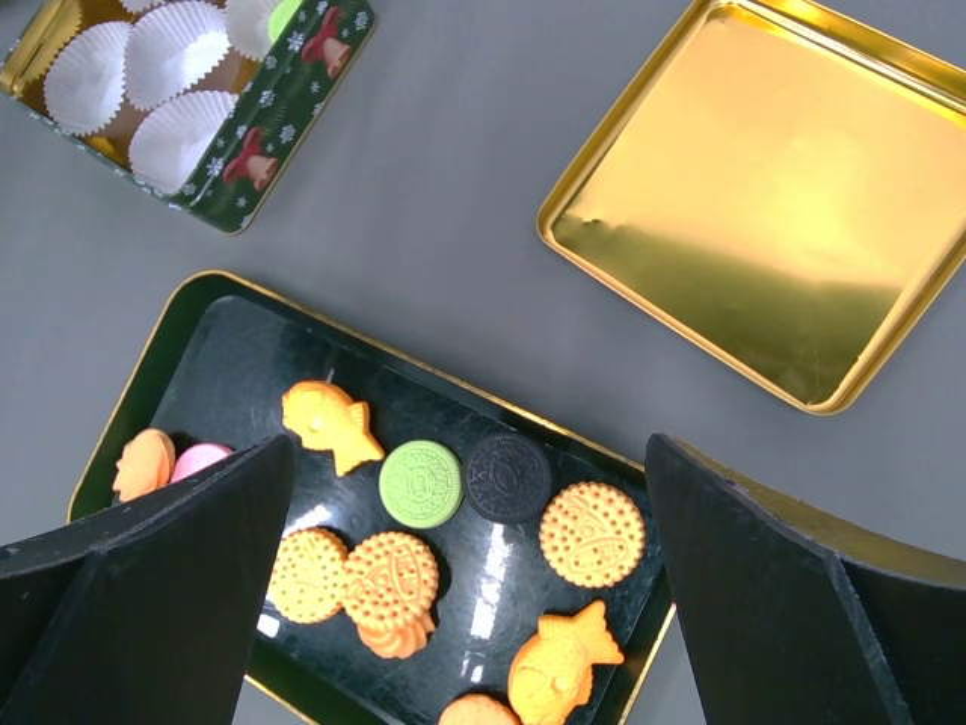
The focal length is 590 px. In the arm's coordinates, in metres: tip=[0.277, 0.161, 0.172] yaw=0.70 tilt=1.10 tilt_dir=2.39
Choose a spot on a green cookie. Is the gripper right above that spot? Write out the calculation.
Green cookie: pixel (420, 490)
Where the gripper would land: (540, 472)
Gap right in the image ≈ -0.062 m
Gap up in the image ≈ -0.008 m
Image right, in the arm's axes = (cos(yaw), sin(yaw)) = (cos(0.70), sin(0.70)) = (0.765, 0.644)
Image up, in the arm's axes = (-sin(yaw), cos(yaw)) = (-0.644, 0.765)
Move = gap right * image right + gap up * image up = -0.062 * (0.765, 0.644) + (-0.008) * (-0.644, 0.765) = (-0.042, -0.046) m
Goal = tip + move = (0.277, 0.161) + (-0.042, -0.046) = (0.235, 0.115) m
Distance to move = sqrt((-0.042)^2 + (-0.046)^2) = 0.062 m
Lined up (within 0.02 m)? 0.062 >= 0.02, so no
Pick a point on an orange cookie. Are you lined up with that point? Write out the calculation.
Orange cookie: pixel (592, 527)
Where the gripper would land: (540, 472)
Gap right in the image ≈ 0.024 m
Gap up in the image ≈ -0.026 m
Image right, in the arm's axes = (cos(yaw), sin(yaw)) = (cos(0.70), sin(0.70)) = (0.765, 0.644)
Image up, in the arm's axes = (-sin(yaw), cos(yaw)) = (-0.644, 0.765)
Move = gap right * image right + gap up * image up = 0.024 * (0.765, 0.644) + (-0.026) * (-0.644, 0.765) = (0.035, -0.004) m
Goal = tip + move = (0.277, 0.161) + (0.035, -0.004) = (0.312, 0.157) m
Distance to move = sqrt(0.035^2 + (-0.004)^2) = 0.035 m
Lined up (within 0.02 m)? 0.035 >= 0.02, so no
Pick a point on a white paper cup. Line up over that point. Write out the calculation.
White paper cup: pixel (172, 139)
Where the gripper would land: (540, 472)
Gap right in the image ≈ -0.210 m
Gap up in the image ≈ 0.194 m
Image right, in the arm's axes = (cos(yaw), sin(yaw)) = (cos(0.70), sin(0.70)) = (0.765, 0.644)
Image up, in the arm's axes = (-sin(yaw), cos(yaw)) = (-0.644, 0.765)
Move = gap right * image right + gap up * image up = -0.210 * (0.765, 0.644) + 0.194 * (-0.644, 0.765) = (-0.286, 0.013) m
Goal = tip + move = (0.277, 0.161) + (-0.286, 0.013) = (-0.009, 0.174) m
Distance to move = sqrt((-0.286)^2 + 0.013^2) = 0.286 m
Lined up before moving (within 0.02 m)? 0.286 >= 0.02, so no
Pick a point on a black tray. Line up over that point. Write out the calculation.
Black tray: pixel (230, 346)
Where the gripper would land: (540, 472)
Gap right in the image ≈ -0.184 m
Gap up in the image ≈ 0.075 m
Image right, in the arm's axes = (cos(yaw), sin(yaw)) = (cos(0.70), sin(0.70)) = (0.765, 0.644)
Image up, in the arm's axes = (-sin(yaw), cos(yaw)) = (-0.644, 0.765)
Move = gap right * image right + gap up * image up = -0.184 * (0.765, 0.644) + 0.075 * (-0.644, 0.765) = (-0.189, -0.061) m
Goal = tip + move = (0.277, 0.161) + (-0.189, -0.061) = (0.088, 0.100) m
Distance to move = sqrt((-0.189)^2 + (-0.061)^2) = 0.199 m
Lined up before moving (within 0.02 m)? 0.199 >= 0.02, so no
